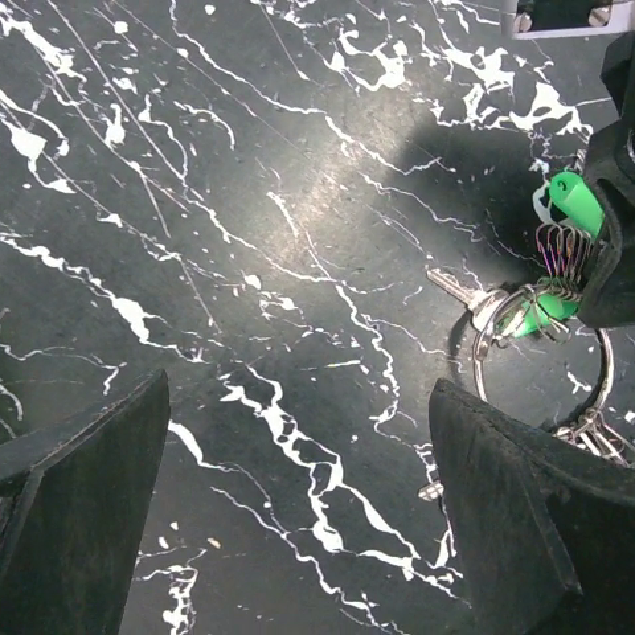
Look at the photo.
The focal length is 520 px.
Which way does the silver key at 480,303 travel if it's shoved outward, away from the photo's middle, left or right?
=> right
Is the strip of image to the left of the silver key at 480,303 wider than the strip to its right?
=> yes
